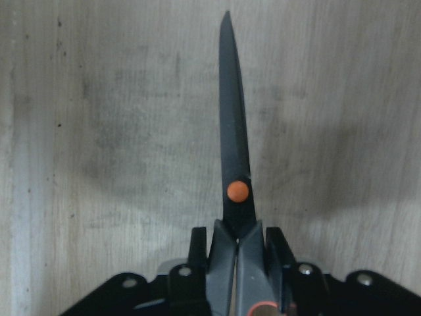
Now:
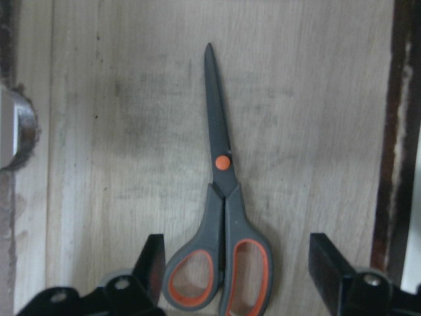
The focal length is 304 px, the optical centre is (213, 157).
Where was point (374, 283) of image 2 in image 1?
on the gripper
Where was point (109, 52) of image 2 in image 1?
[73, 42]
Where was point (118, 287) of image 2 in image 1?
on the gripper
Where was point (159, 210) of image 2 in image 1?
[141, 241]
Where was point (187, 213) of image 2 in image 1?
[177, 243]
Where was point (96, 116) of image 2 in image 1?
[59, 125]
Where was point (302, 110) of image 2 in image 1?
[317, 115]
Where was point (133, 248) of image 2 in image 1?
hidden
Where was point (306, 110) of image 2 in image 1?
[321, 116]
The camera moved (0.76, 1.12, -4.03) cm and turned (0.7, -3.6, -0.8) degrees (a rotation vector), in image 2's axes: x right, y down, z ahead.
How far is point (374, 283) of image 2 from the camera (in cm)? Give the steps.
Match in image 1: it moves with the camera, so can't triangulate
Depth ~ 10.5 cm
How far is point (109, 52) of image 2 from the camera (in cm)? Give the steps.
Match in image 1: (73, 42)
Lens distortion: small
Without the rotation = (73, 42) rotated by (-0.7, 3.6, 0.8) degrees = (98, 47)
Shift in x = 98 - 109 = -11 px
Pixels from centre = 98 - 213 = -115 px
Depth = (focal length * move right - pixels from centre * move ahead) / shift = (304 * 0.76 - (-115) * (-4.03)) / (-11) = (231.04 - 463.45) / (-11) = -232.41 / (-11) = 21.1 cm
